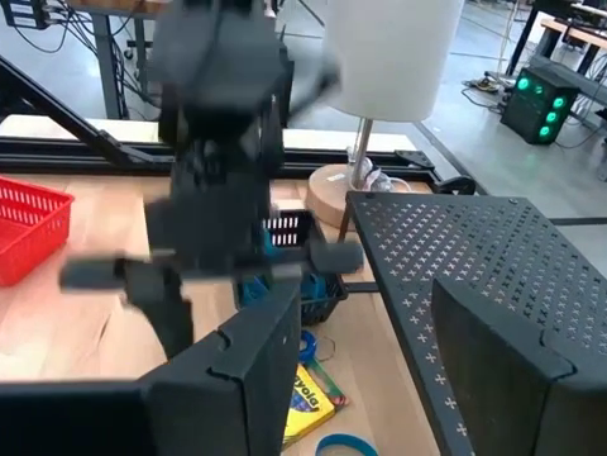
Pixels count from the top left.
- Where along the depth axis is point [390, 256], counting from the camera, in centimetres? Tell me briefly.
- It's roughly 34 centimetres from the lens.
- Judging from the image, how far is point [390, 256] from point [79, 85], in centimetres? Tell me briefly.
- They're about 296 centimetres apart.
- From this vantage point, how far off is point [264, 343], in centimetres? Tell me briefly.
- It's roughly 7 centimetres from the lens.
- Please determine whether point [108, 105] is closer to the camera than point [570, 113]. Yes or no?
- Yes.
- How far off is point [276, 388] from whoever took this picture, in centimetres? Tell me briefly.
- It's 8 centimetres away.
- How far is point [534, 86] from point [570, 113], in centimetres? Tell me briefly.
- About 49 centimetres, straight-line.
